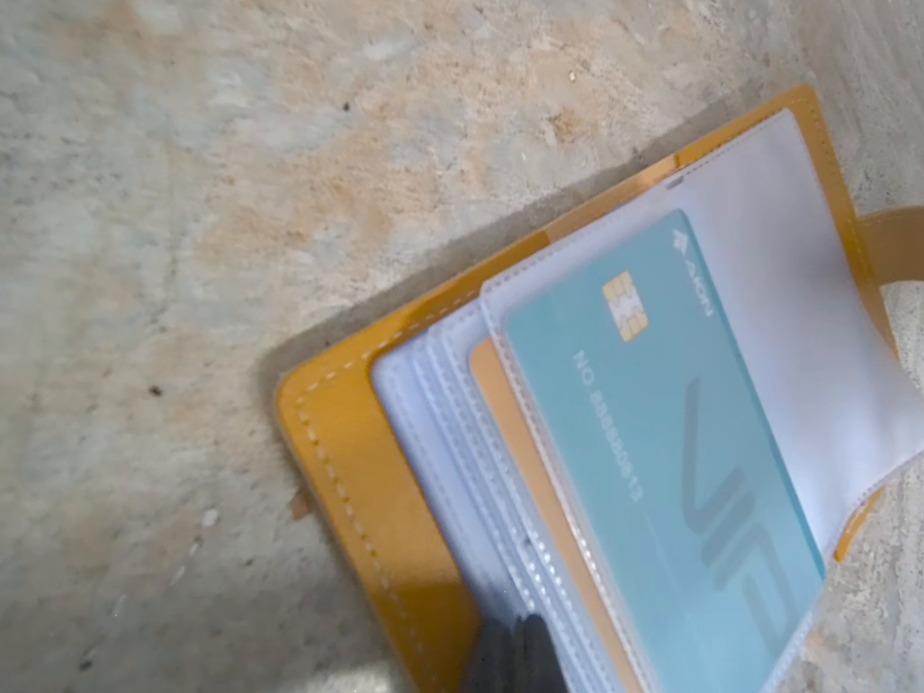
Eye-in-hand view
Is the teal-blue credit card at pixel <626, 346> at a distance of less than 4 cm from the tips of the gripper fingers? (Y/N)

N

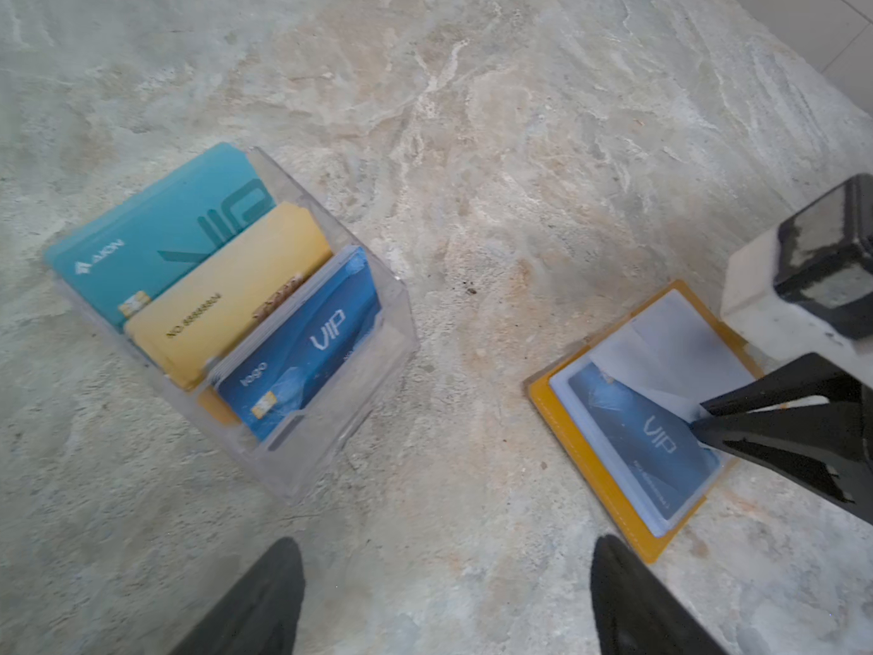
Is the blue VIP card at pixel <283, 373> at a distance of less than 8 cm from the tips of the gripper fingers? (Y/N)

N

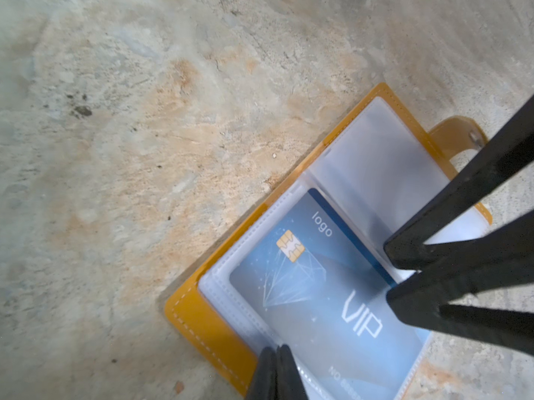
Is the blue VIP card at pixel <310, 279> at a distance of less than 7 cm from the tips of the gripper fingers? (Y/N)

Y

